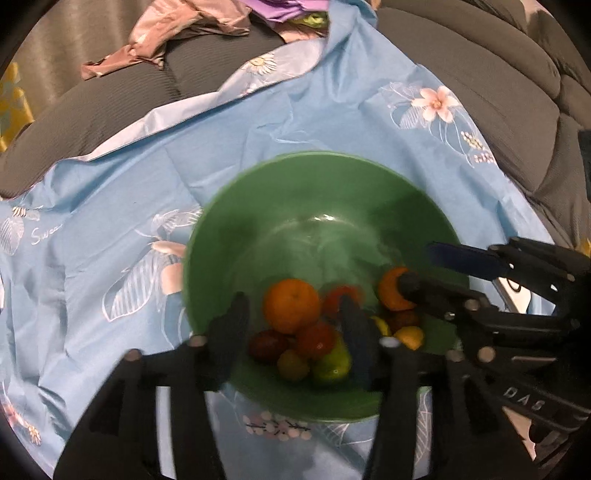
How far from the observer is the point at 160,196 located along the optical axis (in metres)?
0.264

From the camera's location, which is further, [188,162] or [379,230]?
[188,162]

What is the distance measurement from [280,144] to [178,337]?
28.8 cm

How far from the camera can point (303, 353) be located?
0.144 meters

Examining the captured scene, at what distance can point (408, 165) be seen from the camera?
305 mm

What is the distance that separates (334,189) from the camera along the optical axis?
0.216m

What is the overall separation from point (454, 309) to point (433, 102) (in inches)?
20.22

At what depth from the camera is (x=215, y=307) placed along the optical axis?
0.153 m

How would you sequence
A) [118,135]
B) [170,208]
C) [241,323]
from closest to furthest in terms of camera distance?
[241,323] < [170,208] < [118,135]

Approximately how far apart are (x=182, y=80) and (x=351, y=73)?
0.376 meters

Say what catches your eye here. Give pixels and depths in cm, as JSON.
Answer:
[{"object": "bowl", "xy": [259, 207], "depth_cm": 19.9}, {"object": "fruit", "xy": [292, 310], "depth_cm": 15.9}]

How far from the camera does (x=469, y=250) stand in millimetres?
110

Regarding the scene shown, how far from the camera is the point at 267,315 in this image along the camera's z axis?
0.538 feet

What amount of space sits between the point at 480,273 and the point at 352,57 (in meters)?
0.545

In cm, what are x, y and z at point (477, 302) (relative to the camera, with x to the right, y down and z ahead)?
(8.0, 2.7, 7.4)

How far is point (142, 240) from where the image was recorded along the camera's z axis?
0.229 m

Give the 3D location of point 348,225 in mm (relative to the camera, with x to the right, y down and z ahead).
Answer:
(54, -16, 233)

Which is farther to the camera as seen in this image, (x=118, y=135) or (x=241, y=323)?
(x=118, y=135)
